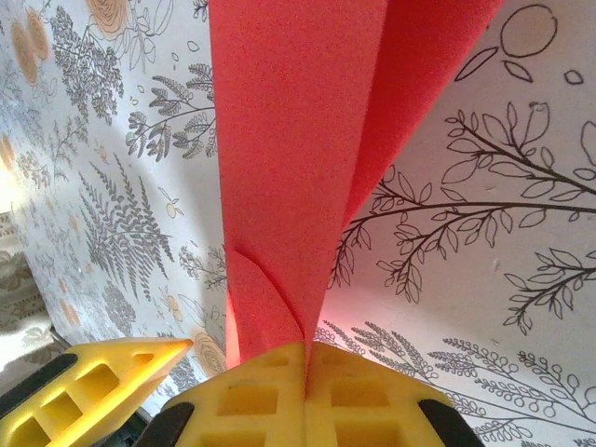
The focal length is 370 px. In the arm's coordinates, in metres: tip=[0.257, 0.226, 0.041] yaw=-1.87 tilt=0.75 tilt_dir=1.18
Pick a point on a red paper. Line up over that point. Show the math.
Red paper: at (294, 62)
Where the gripper would land: (370, 308)
Offset right in the picture: about -0.025 m
Offset up in the picture: about 0.072 m
Picture right, in the arm's axes = (cos(yaw), sin(yaw)) = (cos(-1.87), sin(-1.87)) = (-0.295, -0.956)
Picture up, in the arm's axes = (-sin(yaw), cos(yaw)) = (0.956, -0.295)
Move = offset right * picture right + offset up * picture up = -0.025 * (-0.295, -0.956) + 0.072 * (0.956, -0.295) = (0.076, 0.003) m
Goal = tip + move = (0.257, 0.226) + (0.076, 0.003) = (0.333, 0.229) m
Length of the move = sqrt(0.076^2 + 0.003^2) = 0.076 m
Already lined up (within 0.02 m)? 0.076 >= 0.02, so no
